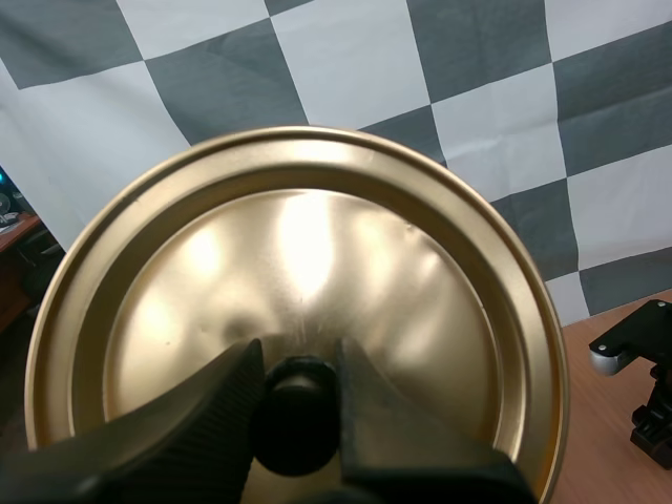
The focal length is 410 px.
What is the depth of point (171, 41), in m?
0.481
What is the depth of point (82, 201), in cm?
54.9
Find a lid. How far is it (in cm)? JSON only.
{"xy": [297, 238], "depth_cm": 14.7}
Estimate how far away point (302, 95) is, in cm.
51.0
